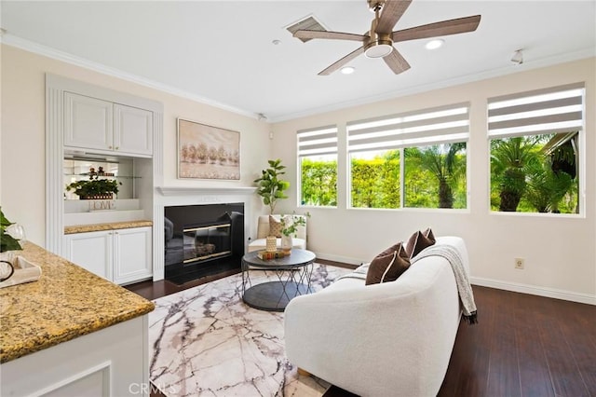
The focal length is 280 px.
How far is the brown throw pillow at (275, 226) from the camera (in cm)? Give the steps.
Edge pixels: (275, 215), (275, 237)
Actual span ≈ 37.3 cm
Span in pixels = 237 − 215 = 22 px
Distance from the camera = focal length × actual span / span in pixels = 280 × 37.3 / 22 = 474.7 cm
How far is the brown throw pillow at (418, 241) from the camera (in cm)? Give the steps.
Edge pixels: (405, 251), (433, 233)
Actual span ≈ 28.5 cm
Span in pixels = √((433 − 405)² + (251 − 233)²) = 33 px
Distance from the camera = focal length × actual span / span in pixels = 280 × 28.5 / 33 = 241.8 cm
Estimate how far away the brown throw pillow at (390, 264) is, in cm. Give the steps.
Edge pixels: (365, 284), (408, 256)
Actual span ≈ 32.6 cm
Span in pixels = √((408 − 365)² + (284 − 256)²) = 51 px
Distance from the camera = focal length × actual span / span in pixels = 280 × 32.6 / 51 = 179.0 cm
